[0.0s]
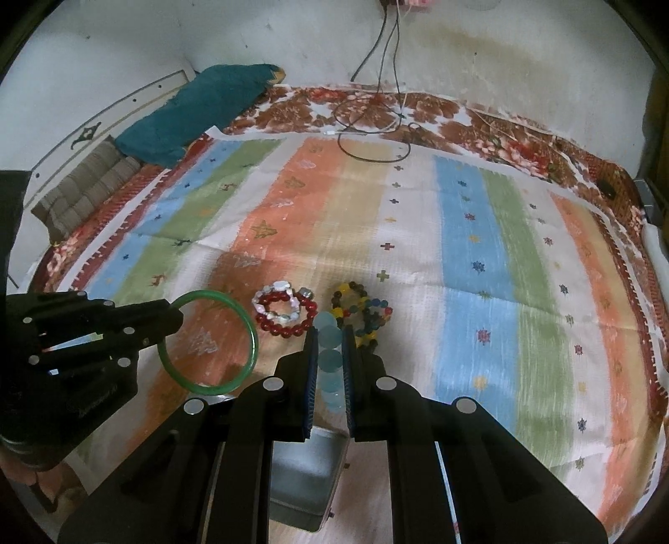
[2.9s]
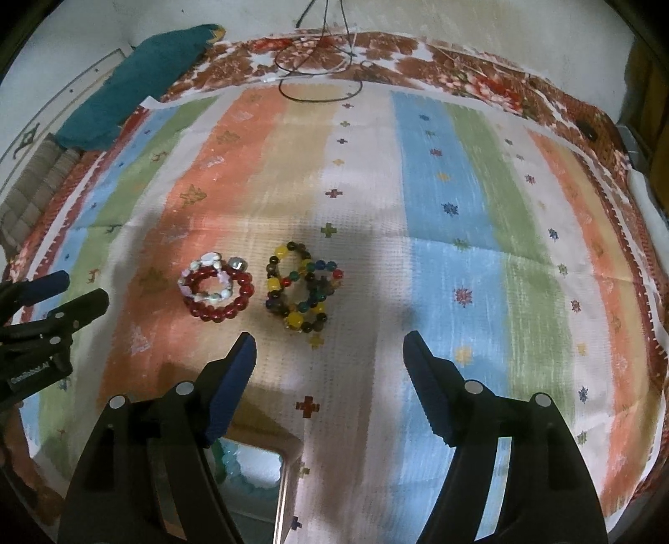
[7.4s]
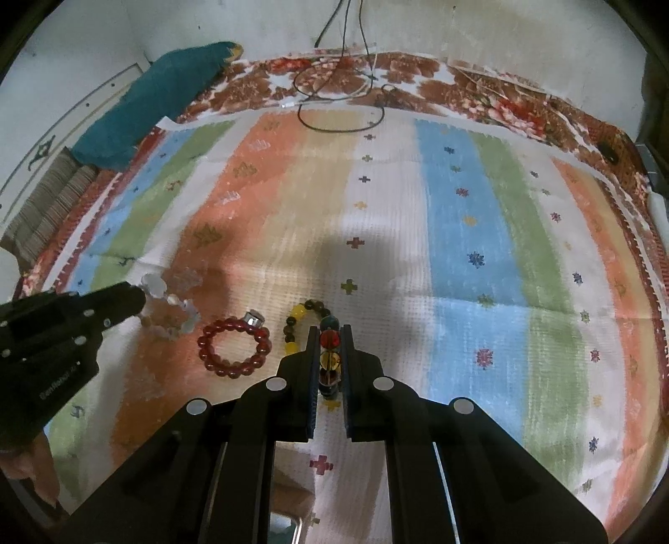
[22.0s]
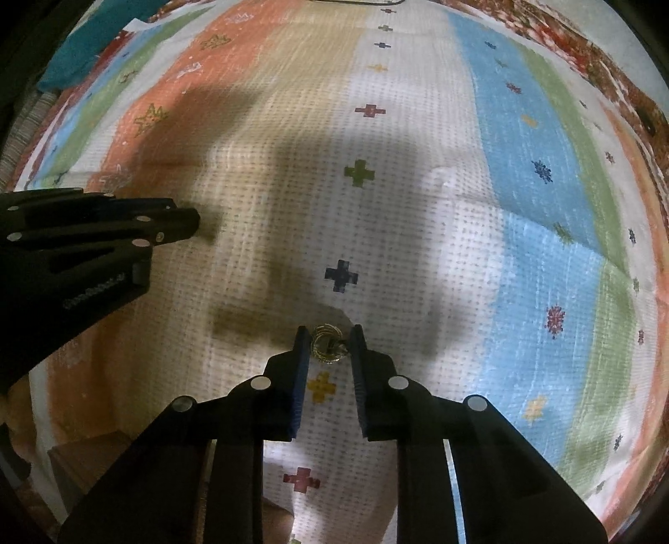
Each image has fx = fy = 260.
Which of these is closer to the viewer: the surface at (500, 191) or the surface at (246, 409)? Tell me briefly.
Should be the surface at (246, 409).
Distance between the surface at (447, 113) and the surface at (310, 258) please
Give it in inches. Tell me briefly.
Around 5.7 inches.
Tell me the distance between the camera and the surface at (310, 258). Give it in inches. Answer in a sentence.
The depth is 5.0 inches.
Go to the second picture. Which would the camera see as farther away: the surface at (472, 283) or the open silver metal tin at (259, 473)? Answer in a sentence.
The surface at (472, 283) is more distant.
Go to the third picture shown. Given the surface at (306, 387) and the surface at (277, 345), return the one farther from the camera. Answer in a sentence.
It's the surface at (277, 345).
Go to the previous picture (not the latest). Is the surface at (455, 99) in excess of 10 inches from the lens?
Yes
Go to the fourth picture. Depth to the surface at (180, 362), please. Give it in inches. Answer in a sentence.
The depth is 4.6 inches.
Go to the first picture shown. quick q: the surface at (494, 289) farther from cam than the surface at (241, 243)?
No
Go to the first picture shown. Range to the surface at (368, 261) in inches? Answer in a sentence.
It's 13.7 inches away.
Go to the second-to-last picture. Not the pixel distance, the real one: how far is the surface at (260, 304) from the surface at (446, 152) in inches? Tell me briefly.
Close to 14.8 inches.
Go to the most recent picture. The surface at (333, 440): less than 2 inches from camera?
No
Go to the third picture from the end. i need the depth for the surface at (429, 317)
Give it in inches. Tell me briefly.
Roughly 8.8 inches.
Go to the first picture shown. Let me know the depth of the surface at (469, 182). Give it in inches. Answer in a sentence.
The depth is 18.7 inches.
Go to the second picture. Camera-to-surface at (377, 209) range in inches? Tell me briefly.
Somewhere near 11.0 inches.
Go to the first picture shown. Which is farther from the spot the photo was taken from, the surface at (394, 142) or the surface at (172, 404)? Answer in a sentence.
The farther one is the surface at (394, 142).
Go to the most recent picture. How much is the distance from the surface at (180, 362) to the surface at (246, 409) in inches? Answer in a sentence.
I get 3.2 inches.
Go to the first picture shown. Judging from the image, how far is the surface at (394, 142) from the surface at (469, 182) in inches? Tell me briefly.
Somewhere around 8.5 inches.
